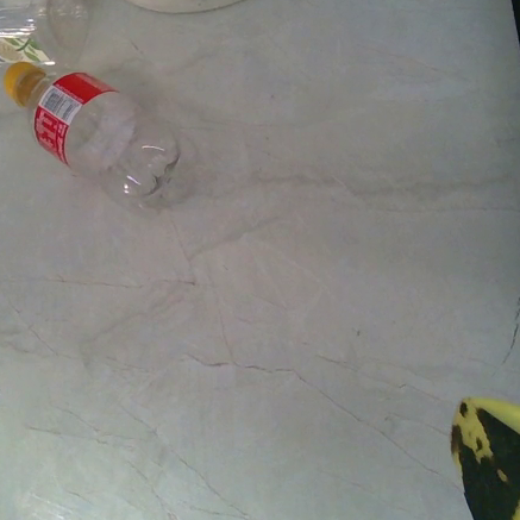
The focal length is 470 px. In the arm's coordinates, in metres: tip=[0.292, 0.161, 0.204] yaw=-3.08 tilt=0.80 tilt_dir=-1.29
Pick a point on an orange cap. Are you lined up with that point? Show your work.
Orange cap: at (22, 82)
Spot straight below the gripper: (289, 408)
Error right in the image ≈ -0.173 m
Error up in the image ≈ 0.222 m
Image right, in the arm's axes = (cos(yaw), sin(yaw)) = (cos(-3.08), sin(-3.08)) = (-0.998, -0.062)
Image up, in the arm's axes = (-sin(yaw), cos(yaw)) = (0.062, -0.998)
Move = error right · image right + error up · image up = -0.173 · (-0.998, -0.062) + 0.222 · (0.062, -0.998) = (0.186, -0.211) m
Target = tip + move = (0.292, 0.161) + (0.186, -0.211) = (0.478, -0.050) m
Distance to move = √(0.186² + (-0.211)²) = 0.281 m
Lined up (within 0.02 m)? 0.281 ≥ 0.02, so no
